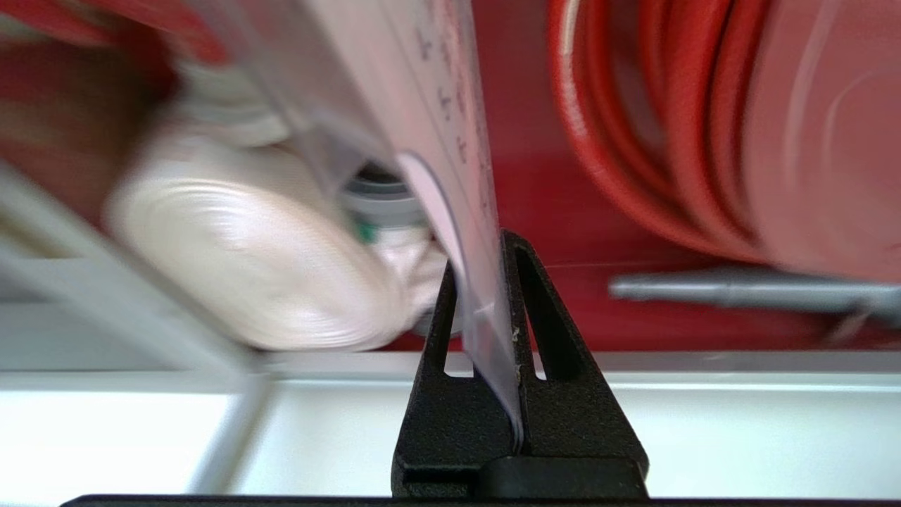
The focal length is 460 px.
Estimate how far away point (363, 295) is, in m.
0.438
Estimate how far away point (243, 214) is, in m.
0.346
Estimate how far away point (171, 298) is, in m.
0.408
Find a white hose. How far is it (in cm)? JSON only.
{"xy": [220, 212], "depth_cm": 34.2}
